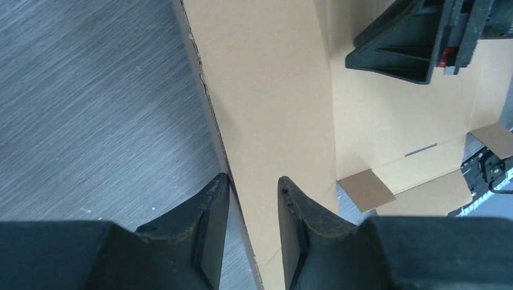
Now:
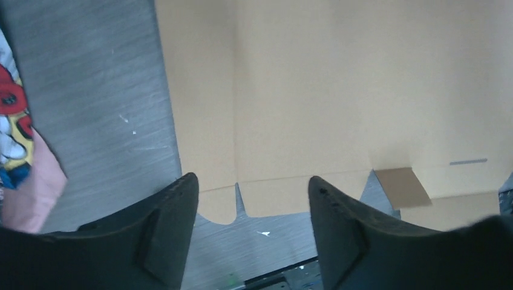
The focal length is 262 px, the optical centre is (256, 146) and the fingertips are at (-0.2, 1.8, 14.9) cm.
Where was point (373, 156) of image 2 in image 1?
[335, 170]
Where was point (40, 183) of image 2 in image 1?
out of view
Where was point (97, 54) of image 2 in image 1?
[43, 164]
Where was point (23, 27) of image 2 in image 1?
out of view
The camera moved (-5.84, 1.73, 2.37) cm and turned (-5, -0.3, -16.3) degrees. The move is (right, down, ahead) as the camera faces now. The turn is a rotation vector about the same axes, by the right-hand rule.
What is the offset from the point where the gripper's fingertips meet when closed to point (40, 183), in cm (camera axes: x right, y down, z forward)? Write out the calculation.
Same point in image 1: out of view, so can't triangulate
Depth ≈ 25.8 cm
Right of the camera ≈ -21.5 cm
Down from the camera ≈ 3.7 cm
Offset = (right, down, depth) − fingertips = (-21.5, 3.7, 25.8) − (-0.2, 1.8, 14.9) = (-21.3, 1.9, 10.9) cm
Between the fingers? no
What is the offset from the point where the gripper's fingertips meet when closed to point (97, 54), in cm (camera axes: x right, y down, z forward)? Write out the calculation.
Same point in image 1: (43, 164)
Lens distortion: small
With the camera's turn undone = (43, 164) rotated by (5, 0.3, 16.3) degrees = (50, 81)
Shift in x = 50 − 97 = -47 px
Pixels from centre = 50 − 256 = -206 px
Depth = (focal length × move right − pixels from centre × move ahead) / shift = (262 × (-5.84) − (-206) × 2.37) / (-47) = (-1530.08 − (-488.22)) / (-47) = -1041.86 / (-47) = 22.2 cm
Right of the camera ≈ -13.6 cm
Down from the camera ≈ -7.9 cm
Offset = (right, down, depth) − fingertips = (-13.6, -7.9, 22.2) − (-0.2, 1.8, 14.9) = (-13.4, -9.7, 7.3) cm
Between the fingers? no
